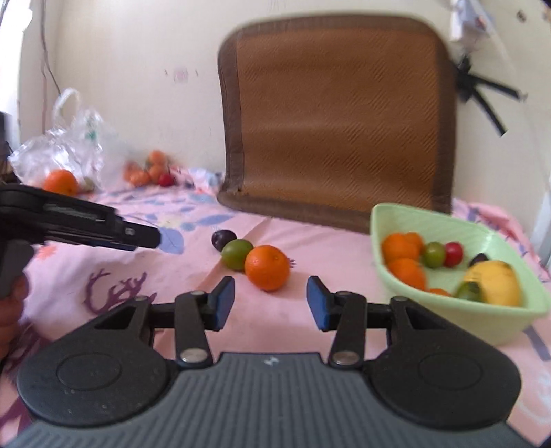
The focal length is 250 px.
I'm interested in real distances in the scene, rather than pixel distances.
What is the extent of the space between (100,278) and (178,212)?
6.69 inches

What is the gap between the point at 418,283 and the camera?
17.5 centimetres

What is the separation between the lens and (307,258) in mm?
260

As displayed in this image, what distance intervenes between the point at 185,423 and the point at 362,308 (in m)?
0.07

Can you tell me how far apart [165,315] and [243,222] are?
25.3cm

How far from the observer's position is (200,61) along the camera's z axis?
0.40 m

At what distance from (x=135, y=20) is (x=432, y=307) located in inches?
28.03

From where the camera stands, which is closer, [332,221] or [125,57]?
[332,221]

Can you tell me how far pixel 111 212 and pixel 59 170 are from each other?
1.164 ft

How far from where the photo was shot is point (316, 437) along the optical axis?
3.2cm

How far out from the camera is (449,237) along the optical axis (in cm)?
25.0

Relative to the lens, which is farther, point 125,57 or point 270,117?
point 125,57

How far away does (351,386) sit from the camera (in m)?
0.04

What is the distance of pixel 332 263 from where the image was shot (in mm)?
254

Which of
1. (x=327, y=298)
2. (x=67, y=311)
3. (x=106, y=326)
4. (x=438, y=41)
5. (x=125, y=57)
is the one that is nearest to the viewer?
(x=106, y=326)

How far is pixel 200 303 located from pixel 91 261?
0.21 m

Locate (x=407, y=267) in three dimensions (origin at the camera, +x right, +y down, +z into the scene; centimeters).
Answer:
(11.2, 3.8, 18.5)

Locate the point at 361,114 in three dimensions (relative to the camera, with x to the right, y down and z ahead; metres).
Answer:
(0.139, -0.160, 0.347)

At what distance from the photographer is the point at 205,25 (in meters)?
0.37

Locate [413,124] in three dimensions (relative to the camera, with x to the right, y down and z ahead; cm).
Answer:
(21.6, -14.4, 32.2)

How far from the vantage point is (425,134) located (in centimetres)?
32.0

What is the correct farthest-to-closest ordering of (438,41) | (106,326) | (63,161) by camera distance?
(63,161) → (438,41) → (106,326)
